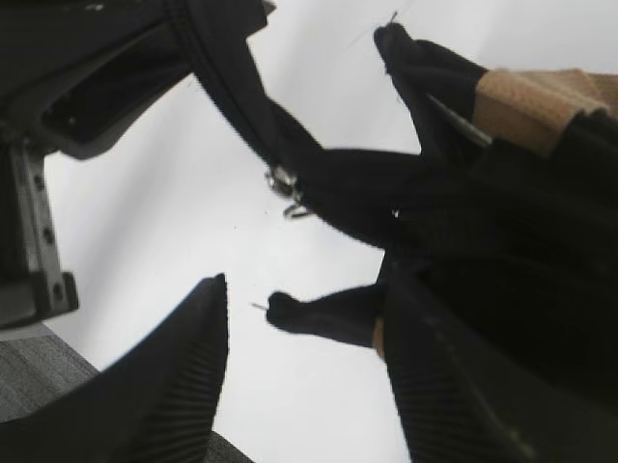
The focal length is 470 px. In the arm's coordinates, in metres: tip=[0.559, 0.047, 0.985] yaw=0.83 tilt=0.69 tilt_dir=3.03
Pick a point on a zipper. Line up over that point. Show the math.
Zipper: pixel (231, 86)
Going straight down, the gripper lands at: (440, 286)
Offset right in the image ≈ -0.012 m
Offset up in the image ≈ 0.056 m
Image right, in the arm's axes = (cos(yaw), sin(yaw)) = (cos(0.83), sin(0.83)) = (0.675, 0.738)
Image up, in the arm's axes = (-sin(yaw), cos(yaw)) = (-0.738, 0.675)
Move = offset right × image right + offset up × image up = -0.012 × (0.675, 0.738) + 0.056 × (-0.738, 0.675) = (-0.049, 0.029) m
Target = tip + move = (0.559, 0.047) + (-0.049, 0.029) = (0.510, 0.076) m
Distance to move = √((-0.049)² + 0.029²) = 0.057 m
Already lined up (within 0.02 m)? 0.057 ≥ 0.02, so no
